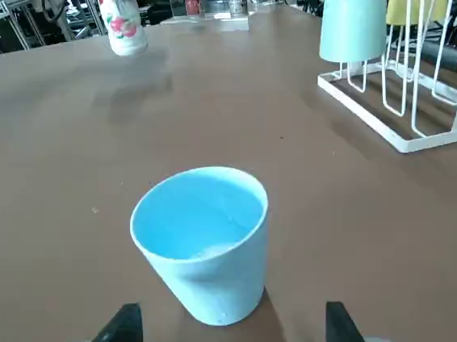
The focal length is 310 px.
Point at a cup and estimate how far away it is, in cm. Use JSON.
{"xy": [199, 223], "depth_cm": 21.9}
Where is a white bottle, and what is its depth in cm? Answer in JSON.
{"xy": [120, 14], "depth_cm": 53.9}
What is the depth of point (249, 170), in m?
0.338
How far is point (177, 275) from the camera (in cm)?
15.6
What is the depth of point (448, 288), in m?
0.207
